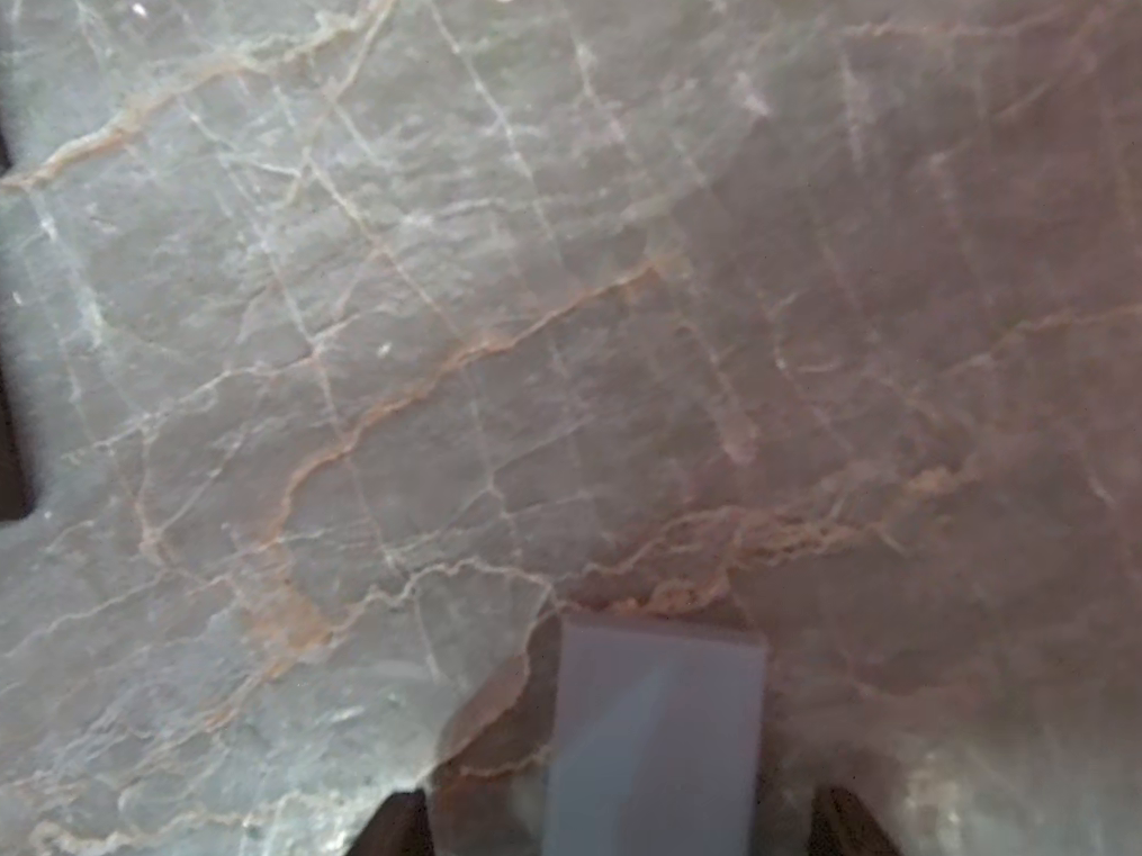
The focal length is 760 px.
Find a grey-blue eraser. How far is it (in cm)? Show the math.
Pixel: (657, 685)
Opposite edges: (544, 825), (748, 843)
Size in pixels = √((748 - 544)² + (843 - 825)²) = 205 px
True size ≈ 2.4 cm
Distance from the camera = focal length · true size / size in pixels = 760 · 2.4 / 205 = 8.9 cm
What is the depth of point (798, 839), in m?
0.098
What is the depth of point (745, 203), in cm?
10.1
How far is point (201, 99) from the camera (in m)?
0.108
